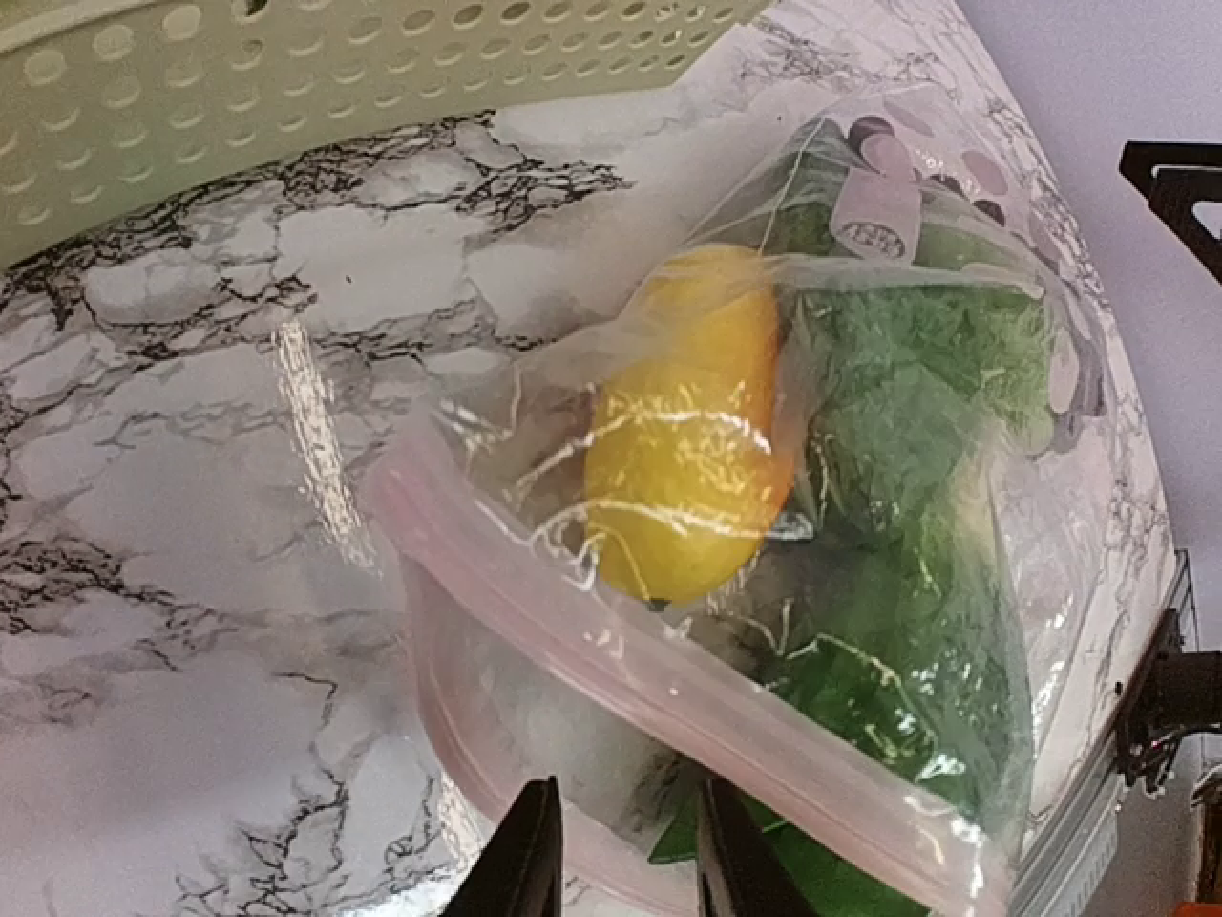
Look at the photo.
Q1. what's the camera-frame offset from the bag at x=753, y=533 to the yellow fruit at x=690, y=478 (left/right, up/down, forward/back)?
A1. Left: 1.6 cm, then up: 1.4 cm, then back: 0.6 cm.

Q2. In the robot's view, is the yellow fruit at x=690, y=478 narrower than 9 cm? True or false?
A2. True.

